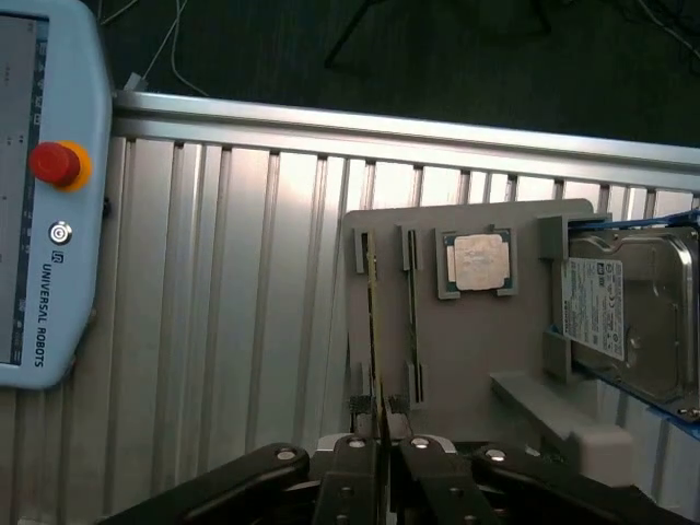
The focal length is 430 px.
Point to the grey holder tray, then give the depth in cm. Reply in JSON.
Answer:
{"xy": [470, 350], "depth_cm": 35.8}

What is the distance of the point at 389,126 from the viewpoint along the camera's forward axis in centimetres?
35.6

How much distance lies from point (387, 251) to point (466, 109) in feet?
3.154

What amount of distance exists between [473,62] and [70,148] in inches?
43.91

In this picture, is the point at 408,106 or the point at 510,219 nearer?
the point at 510,219

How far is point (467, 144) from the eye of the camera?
1.179 feet

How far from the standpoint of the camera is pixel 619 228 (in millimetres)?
272

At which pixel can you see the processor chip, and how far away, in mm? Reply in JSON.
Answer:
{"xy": [480, 264], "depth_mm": 342}

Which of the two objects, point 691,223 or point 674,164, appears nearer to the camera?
point 691,223

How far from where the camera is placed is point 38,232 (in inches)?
12.50

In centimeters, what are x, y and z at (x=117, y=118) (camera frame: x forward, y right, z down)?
(35.4, -19.2, -12.4)

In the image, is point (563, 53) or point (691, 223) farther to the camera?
point (563, 53)

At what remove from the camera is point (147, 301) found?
1.176ft

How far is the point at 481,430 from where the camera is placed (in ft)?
1.183

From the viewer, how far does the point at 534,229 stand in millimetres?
355

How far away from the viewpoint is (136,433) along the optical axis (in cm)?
36.3

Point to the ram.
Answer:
(374, 317)

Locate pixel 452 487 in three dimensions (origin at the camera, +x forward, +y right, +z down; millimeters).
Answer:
(84, 20, 43)

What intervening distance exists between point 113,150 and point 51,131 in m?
0.046

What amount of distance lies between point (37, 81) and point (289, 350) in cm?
27.9
